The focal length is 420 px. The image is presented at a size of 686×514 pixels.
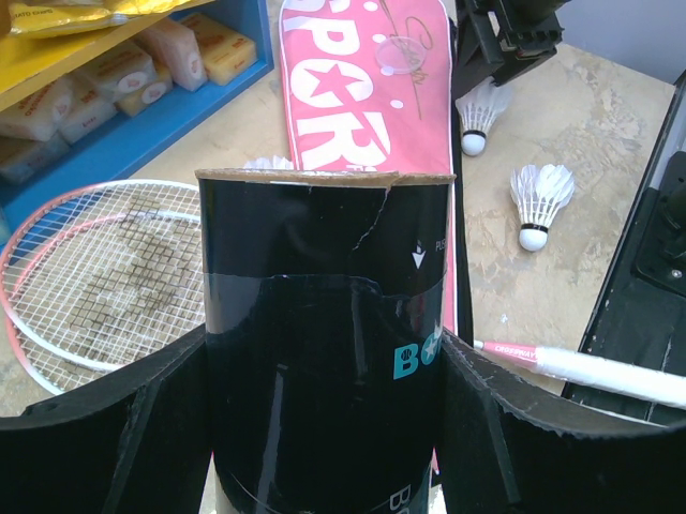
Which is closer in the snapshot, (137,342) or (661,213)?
(137,342)

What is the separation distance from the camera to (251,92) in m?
0.534

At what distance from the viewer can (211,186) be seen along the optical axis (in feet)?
0.304

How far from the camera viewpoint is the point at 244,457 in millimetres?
102

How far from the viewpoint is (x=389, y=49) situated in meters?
0.560

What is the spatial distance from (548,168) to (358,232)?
38.7 centimetres

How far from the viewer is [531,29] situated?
1.284 ft

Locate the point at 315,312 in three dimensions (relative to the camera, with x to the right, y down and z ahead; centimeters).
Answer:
(-0.7, 1.1, 9.0)

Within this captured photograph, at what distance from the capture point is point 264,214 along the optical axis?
87mm

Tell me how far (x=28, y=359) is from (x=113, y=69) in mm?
309

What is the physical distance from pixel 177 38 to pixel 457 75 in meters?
0.312

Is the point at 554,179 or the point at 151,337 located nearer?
the point at 151,337

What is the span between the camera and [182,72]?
1.611ft

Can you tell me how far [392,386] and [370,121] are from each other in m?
0.434

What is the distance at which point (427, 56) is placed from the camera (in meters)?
0.553

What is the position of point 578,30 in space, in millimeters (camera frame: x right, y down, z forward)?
(344, -346, 621)

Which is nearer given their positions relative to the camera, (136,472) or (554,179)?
(136,472)

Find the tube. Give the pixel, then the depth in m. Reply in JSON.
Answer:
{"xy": [323, 269], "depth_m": 0.088}
